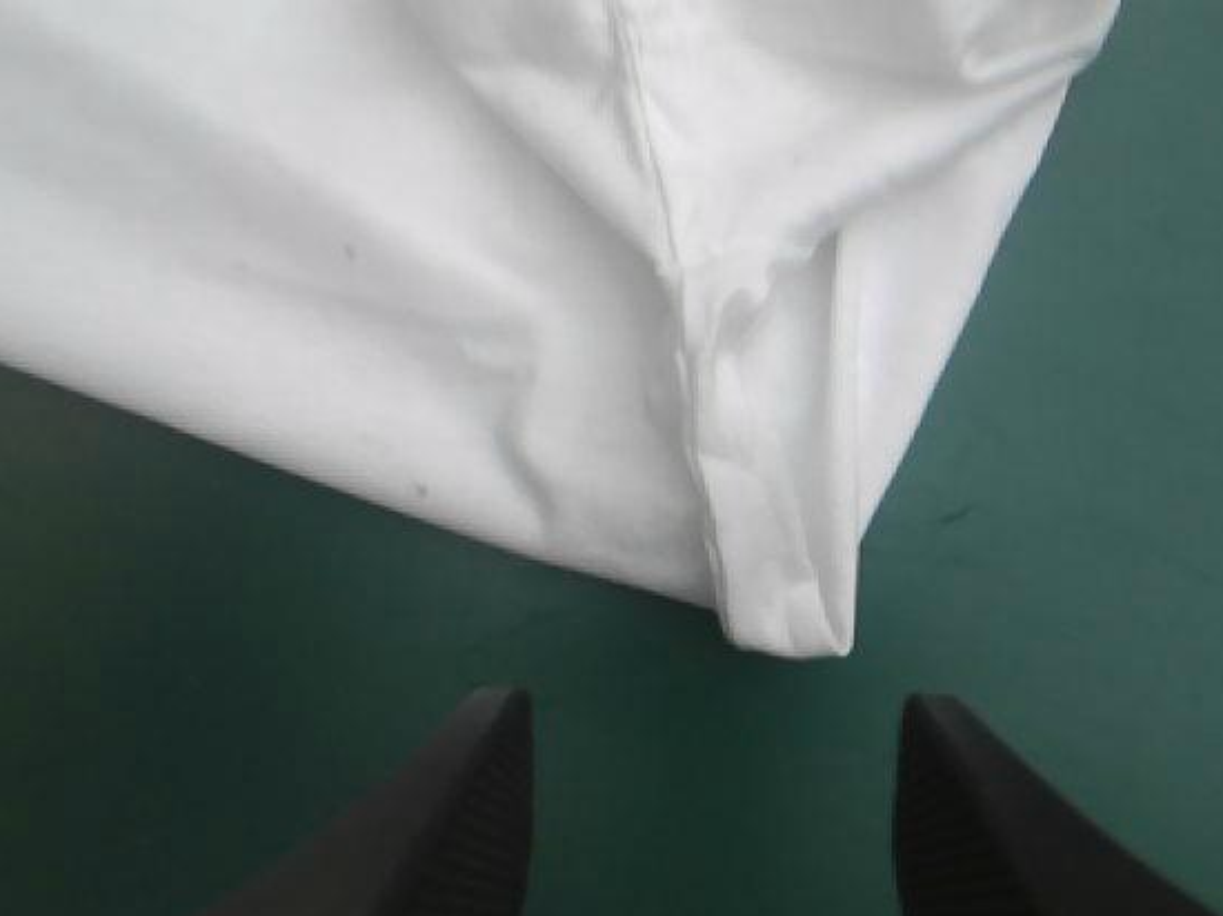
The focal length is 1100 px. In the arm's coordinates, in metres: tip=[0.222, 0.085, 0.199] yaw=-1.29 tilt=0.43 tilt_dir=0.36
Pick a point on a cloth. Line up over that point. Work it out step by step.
Cloth: at (594, 283)
Where the gripper would land: (723, 667)
Gap right in the image: about -0.029 m
Gap up in the image: about 0.082 m
Image right, in the arm's axes = (cos(yaw), sin(yaw)) = (cos(-1.29), sin(-1.29)) = (0.277, -0.961)
Image up, in the arm's axes = (-sin(yaw), cos(yaw)) = (0.961, 0.277)
Move = gap right * image right + gap up * image up = -0.029 * (0.277, -0.961) + 0.082 * (0.961, 0.277) = (0.071, 0.051) m
Goal = tip + move = (0.222, 0.085) + (0.071, 0.051) = (0.293, 0.136) m
Length of the move = sqrt(0.071^2 + 0.051^2) = 0.087 m
Already lined up (within 0.02 m)? 0.087 >= 0.02, so no
